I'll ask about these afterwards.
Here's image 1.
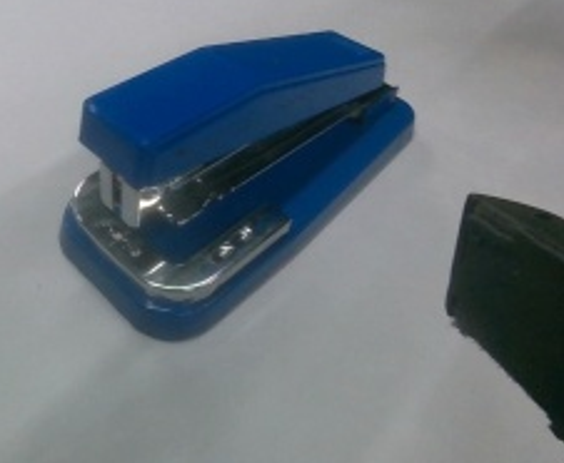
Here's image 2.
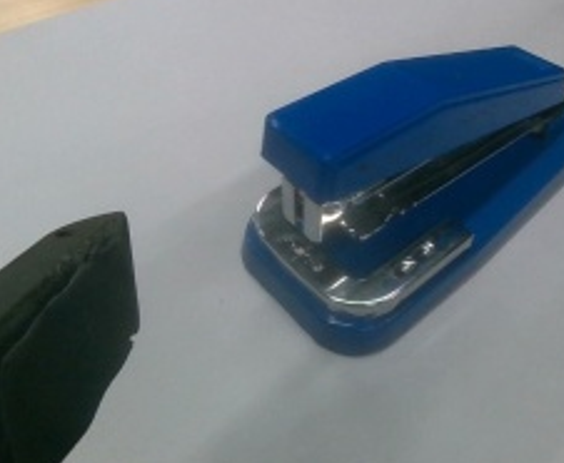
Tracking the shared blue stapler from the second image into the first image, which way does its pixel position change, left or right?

Left.

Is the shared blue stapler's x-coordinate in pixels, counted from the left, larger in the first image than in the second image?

No.

